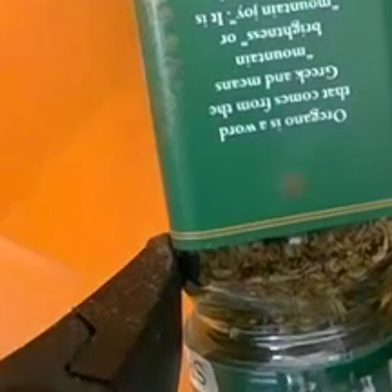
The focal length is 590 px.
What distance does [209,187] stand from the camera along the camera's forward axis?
0.091 m

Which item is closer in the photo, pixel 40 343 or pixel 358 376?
pixel 40 343

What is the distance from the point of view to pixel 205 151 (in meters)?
0.091

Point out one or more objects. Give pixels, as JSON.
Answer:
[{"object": "glass oregano jar", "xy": [273, 42]}]

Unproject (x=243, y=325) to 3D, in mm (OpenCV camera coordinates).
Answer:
(8, 21, 95)

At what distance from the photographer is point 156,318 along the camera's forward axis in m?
0.080

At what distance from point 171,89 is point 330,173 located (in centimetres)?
2.8

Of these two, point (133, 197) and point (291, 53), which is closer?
point (291, 53)

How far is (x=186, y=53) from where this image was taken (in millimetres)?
89

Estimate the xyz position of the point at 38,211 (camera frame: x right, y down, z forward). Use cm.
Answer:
(-4.1, 0.4, 15.6)

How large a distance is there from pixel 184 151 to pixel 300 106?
0.019 m

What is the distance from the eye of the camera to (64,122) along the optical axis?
149 millimetres

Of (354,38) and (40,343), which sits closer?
(40,343)

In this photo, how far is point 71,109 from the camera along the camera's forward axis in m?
0.148

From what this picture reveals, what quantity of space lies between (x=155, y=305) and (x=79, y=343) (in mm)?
14

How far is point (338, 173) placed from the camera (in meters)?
0.091

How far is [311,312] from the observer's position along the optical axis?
0.093 meters
